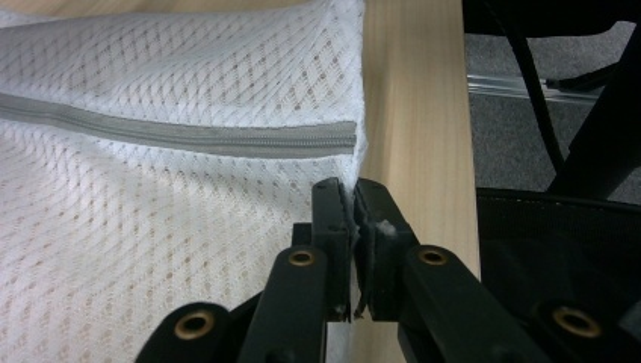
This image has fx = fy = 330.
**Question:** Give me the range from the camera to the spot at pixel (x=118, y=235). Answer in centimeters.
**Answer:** I'd say 13.3 cm.

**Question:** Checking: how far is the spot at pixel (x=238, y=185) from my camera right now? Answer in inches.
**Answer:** Estimated at 5.5 in.

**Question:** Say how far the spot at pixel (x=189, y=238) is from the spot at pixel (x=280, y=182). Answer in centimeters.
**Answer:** roughly 4.1 cm

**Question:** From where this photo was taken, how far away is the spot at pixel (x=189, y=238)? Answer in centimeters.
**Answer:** Somewhere near 12.7 cm.

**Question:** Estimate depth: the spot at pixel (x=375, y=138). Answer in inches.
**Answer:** Around 6.0 in.

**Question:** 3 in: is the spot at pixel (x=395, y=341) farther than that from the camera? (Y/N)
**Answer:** Y.

